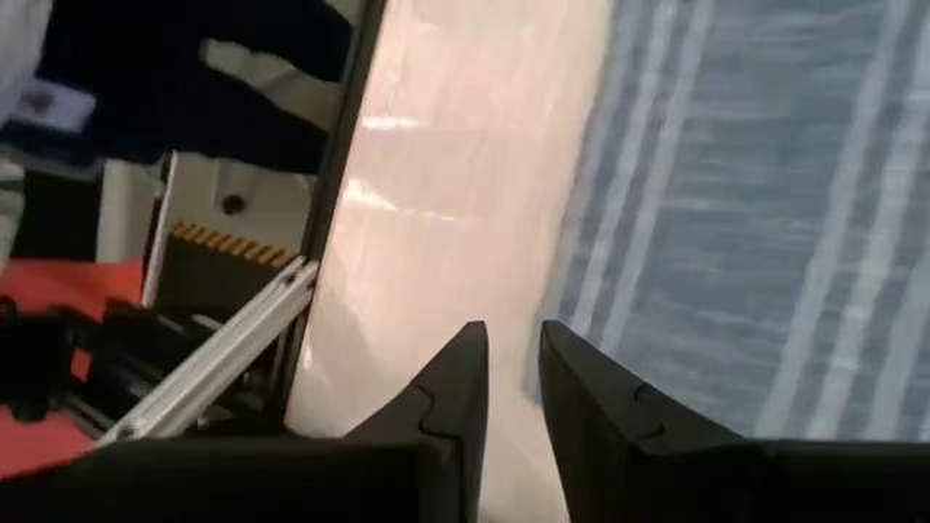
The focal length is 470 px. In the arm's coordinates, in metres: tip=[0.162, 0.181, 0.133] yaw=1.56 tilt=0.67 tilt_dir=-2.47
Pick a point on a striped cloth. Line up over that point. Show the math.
Striped cloth: pixel (741, 275)
Where the gripper would land: (612, 336)
Gap right in the picture ≈ 0.057 m
Gap up in the picture ≈ 0.027 m
Picture right, in the arm's axes = (cos(yaw), sin(yaw)) = (cos(1.56), sin(1.56)) = (0.011, 1.000)
Picture up, in the arm's axes = (-sin(yaw), cos(yaw)) = (-1.000, 0.011)
Move = gap right × picture right + gap up × picture up = 0.057 × (0.011, 1.000) + 0.027 × (-1.000, 0.011) = (-0.026, 0.057) m
New position = tip + move = (0.162, 0.181) + (-0.026, 0.057) = (0.136, 0.238) m
Distance to move = √((-0.026)² + 0.057²) = 0.063 m
Lined up already (within 0.02 m)? 0.063 ≥ 0.02, so no
